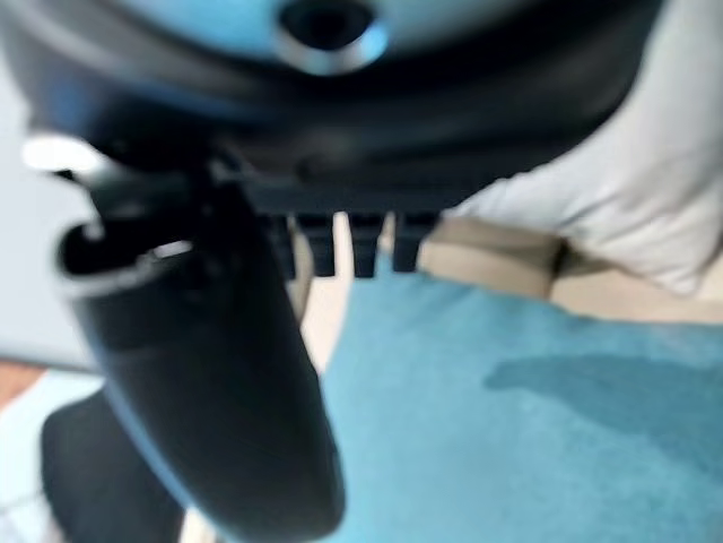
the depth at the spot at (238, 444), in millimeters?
77 mm.
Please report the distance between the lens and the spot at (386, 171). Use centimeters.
6.3 cm.
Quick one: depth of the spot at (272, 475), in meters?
0.083 m.
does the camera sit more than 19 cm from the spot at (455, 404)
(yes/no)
Yes.
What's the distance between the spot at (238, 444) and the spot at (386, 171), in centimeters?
6.7 cm.
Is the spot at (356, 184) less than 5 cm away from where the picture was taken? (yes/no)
No.
